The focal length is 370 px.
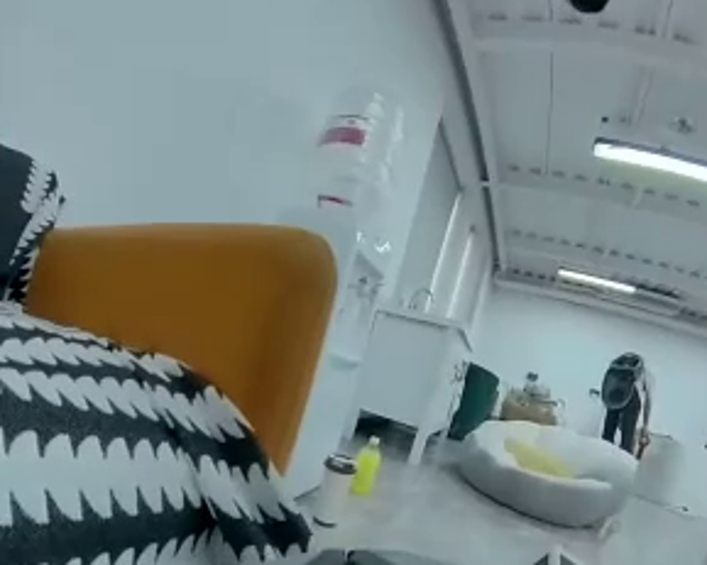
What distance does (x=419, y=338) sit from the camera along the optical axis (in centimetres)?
189.6

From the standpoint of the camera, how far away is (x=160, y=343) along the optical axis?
1.135 feet

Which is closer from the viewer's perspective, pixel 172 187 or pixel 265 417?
pixel 265 417

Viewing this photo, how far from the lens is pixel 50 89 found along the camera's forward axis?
58.3cm

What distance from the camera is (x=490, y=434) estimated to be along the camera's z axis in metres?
1.597

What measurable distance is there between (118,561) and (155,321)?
25.7cm

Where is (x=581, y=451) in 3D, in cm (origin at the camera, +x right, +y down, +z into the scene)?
(102.4, 68.9, 138.2)

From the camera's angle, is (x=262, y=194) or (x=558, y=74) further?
(x=558, y=74)

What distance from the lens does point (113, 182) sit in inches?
28.26

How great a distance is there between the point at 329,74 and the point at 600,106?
99.57 inches

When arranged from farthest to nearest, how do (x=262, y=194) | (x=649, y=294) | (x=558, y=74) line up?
(x=649, y=294), (x=558, y=74), (x=262, y=194)

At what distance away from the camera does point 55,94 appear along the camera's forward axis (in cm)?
59.3

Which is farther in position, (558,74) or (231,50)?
(558,74)

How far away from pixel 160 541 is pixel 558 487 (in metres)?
1.458

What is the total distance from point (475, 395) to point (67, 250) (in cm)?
250.8

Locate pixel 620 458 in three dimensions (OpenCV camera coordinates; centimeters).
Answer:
(114.4, 67.1, 125.7)

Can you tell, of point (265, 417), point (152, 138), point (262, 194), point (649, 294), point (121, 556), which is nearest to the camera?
point (121, 556)

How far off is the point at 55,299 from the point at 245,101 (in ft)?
2.550

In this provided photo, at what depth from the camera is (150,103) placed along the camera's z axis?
2.541 ft

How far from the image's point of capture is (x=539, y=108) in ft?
9.806

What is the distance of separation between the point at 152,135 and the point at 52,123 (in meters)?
0.226

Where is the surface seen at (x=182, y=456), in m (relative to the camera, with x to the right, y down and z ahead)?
(-0.112, 0.108, 0.207)

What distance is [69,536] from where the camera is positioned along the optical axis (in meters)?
0.121
